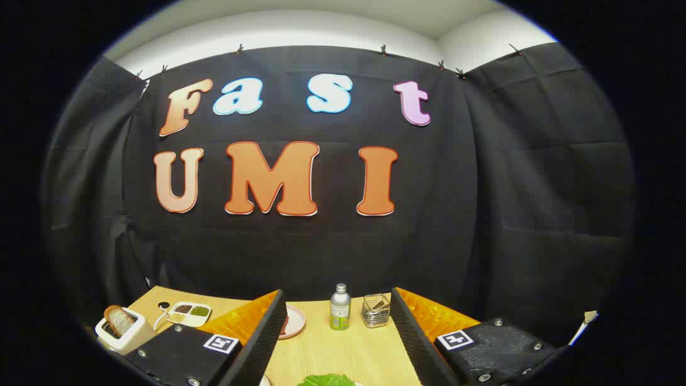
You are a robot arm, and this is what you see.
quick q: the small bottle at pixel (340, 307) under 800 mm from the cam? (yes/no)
Yes.

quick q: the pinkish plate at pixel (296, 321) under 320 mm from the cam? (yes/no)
No.

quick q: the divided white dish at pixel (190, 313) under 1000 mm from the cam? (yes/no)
Yes.

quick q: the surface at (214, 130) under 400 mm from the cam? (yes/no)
No.

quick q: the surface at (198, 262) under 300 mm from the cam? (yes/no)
No.

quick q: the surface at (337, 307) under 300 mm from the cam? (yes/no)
No.

